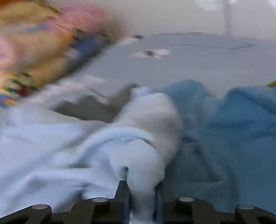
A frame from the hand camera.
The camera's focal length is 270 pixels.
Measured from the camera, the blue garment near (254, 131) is 20.6cm away.
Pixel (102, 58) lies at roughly 91.2cm from the camera.
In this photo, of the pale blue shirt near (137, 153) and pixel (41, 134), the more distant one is pixel (41, 134).
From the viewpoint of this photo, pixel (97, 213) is 9.2cm away.
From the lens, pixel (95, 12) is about 110.8cm away.
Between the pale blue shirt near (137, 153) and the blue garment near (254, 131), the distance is 11.6cm.
